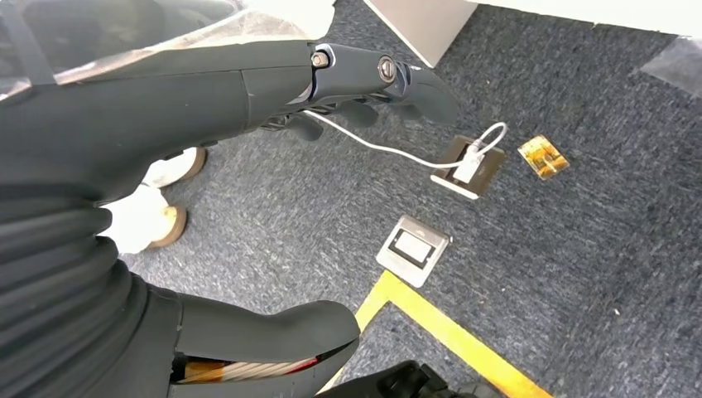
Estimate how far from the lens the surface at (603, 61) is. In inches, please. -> The depth is 28.0 inches.
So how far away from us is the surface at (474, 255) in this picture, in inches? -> About 25.6 inches.
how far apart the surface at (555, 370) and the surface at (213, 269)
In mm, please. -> Somewhere around 751 millimetres.
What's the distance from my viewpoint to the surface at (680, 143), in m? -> It's about 0.595 metres away.
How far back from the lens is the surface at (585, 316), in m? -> Roughly 0.544 metres.
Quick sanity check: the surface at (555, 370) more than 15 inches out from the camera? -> yes
